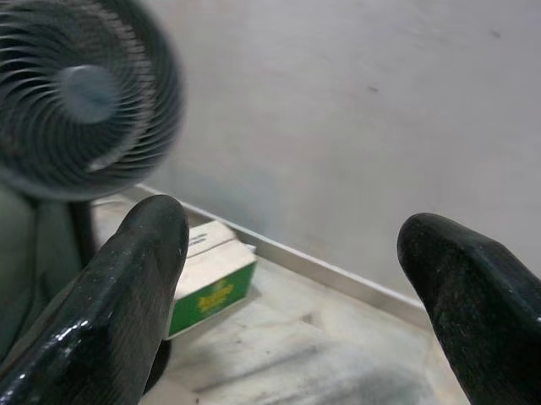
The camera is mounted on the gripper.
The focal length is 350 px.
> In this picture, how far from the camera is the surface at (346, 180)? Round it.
38 inches.
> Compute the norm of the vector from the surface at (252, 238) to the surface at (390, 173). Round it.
20 inches.
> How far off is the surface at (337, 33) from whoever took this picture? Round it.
32 inches.
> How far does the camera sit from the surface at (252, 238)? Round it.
46 inches.
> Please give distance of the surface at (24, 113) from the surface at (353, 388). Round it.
36 inches.
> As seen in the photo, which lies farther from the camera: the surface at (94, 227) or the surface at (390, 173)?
The surface at (390, 173).
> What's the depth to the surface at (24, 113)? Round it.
14 inches.
